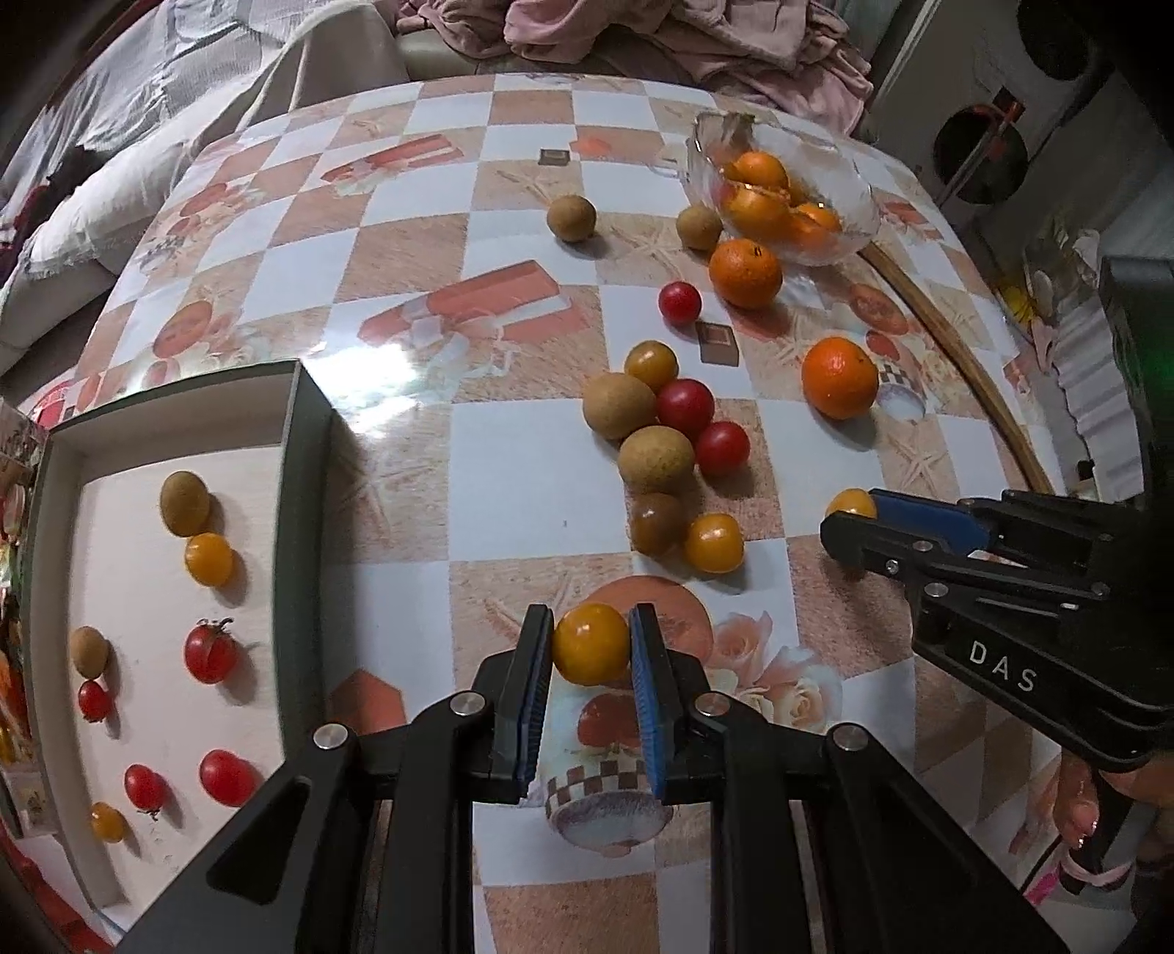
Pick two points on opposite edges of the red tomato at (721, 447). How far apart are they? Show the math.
Physical span ≈ 1.9 cm
Opposite edges: (717, 422), (727, 473)
Apparent span = sqrt((727 - 717)^2 + (473 - 422)^2) = 52 px
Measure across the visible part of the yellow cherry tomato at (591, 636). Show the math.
Physical span ≈ 2.2 cm
Opposite edges: (591, 603), (591, 685)
Apparent span = 685 - 603 = 82 px
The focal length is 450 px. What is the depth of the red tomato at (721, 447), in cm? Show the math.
Distance from the camera = focal length * physical span / apparent span = 450 * 1.9 / 52 = 16.4 cm
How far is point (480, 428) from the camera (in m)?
0.170
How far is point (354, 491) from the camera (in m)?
0.156
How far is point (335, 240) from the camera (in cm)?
19.3
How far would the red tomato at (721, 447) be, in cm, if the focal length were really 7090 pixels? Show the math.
Distance from the camera = focal length * physical span / apparent span = 7090 * 1.9 / 52 = 259.1 cm
